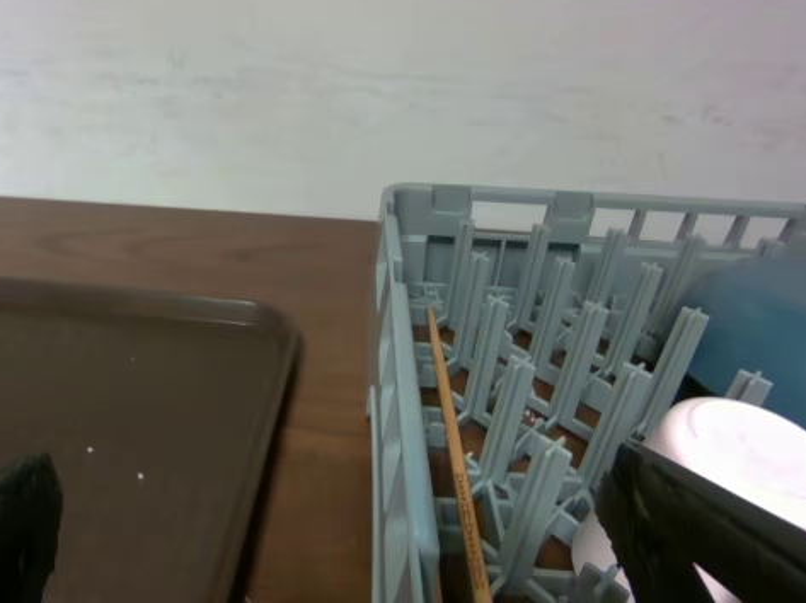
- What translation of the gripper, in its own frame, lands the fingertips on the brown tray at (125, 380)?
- Left: 134 millimeters, down: 136 millimeters, forward: 241 millimeters.
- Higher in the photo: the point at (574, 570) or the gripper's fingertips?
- The gripper's fingertips.
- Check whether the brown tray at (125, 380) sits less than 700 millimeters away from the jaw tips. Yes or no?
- Yes.
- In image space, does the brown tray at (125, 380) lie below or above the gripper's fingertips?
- Above.
